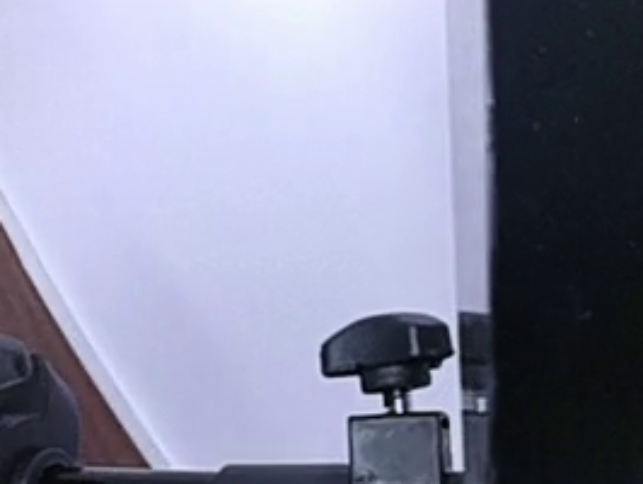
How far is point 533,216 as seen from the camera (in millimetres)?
97

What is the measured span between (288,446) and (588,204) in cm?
59.8

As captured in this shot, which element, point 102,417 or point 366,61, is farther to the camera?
point 102,417

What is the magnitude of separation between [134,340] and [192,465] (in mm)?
123

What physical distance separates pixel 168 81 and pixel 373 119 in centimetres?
16.6

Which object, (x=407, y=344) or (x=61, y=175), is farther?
(x=61, y=175)

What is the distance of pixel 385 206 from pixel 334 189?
39mm

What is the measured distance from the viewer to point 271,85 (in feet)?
1.917

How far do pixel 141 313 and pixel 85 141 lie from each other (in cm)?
14.9

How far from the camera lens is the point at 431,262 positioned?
57.8cm

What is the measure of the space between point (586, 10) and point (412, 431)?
7.9cm

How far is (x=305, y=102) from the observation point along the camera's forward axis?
22.80 inches

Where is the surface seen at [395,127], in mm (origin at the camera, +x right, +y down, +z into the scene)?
(50, -79, 560)

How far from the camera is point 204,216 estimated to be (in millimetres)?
634

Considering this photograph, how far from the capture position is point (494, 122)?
9.9 centimetres

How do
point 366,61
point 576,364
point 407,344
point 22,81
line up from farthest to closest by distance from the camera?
1. point 22,81
2. point 366,61
3. point 407,344
4. point 576,364

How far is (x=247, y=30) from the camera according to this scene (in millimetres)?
580

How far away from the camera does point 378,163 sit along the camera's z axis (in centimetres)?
57.1

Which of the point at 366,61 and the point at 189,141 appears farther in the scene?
the point at 189,141

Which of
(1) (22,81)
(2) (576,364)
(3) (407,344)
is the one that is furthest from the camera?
(1) (22,81)

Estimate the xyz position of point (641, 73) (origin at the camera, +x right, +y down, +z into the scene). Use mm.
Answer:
(42, -23, 101)

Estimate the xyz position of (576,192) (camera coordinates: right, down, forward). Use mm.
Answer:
(31, -6, 98)

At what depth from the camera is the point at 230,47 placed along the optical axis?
0.589m
